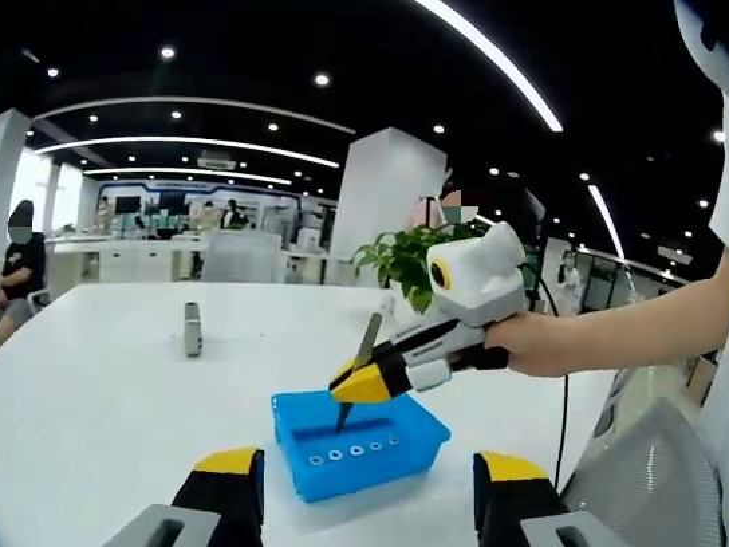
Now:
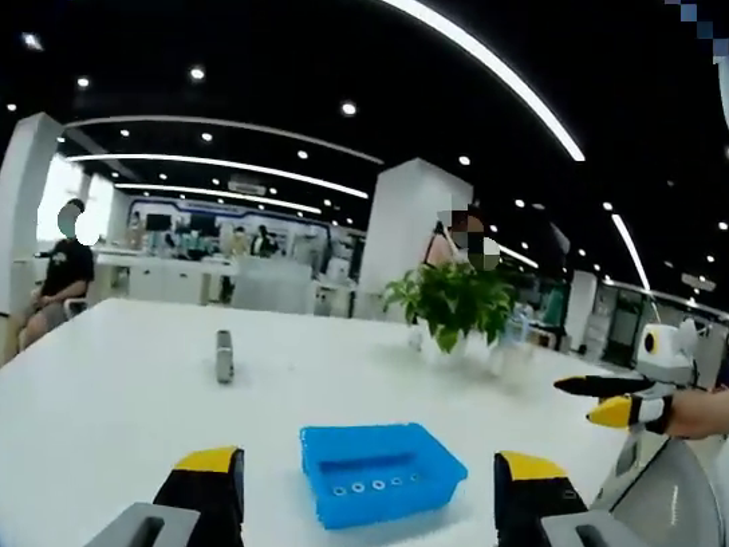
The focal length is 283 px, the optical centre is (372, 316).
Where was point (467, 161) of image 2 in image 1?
[441, 130]
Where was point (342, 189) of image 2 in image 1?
[313, 160]
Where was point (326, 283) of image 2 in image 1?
[296, 253]
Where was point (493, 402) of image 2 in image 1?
hidden
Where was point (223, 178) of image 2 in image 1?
[192, 156]
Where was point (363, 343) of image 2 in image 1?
[336, 309]
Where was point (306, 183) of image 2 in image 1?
[277, 155]
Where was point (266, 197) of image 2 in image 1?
[236, 172]
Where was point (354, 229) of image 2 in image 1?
[325, 199]
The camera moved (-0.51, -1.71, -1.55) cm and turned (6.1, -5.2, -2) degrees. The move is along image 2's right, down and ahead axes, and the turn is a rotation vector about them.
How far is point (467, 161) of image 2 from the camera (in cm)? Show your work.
Same point in image 1: (441, 130)
Lens distortion: too large to triangulate
Depth ≈ 313.4 cm
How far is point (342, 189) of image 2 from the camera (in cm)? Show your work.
Same point in image 1: (313, 160)
Lens distortion: too large to triangulate
Depth ≈ 498.7 cm
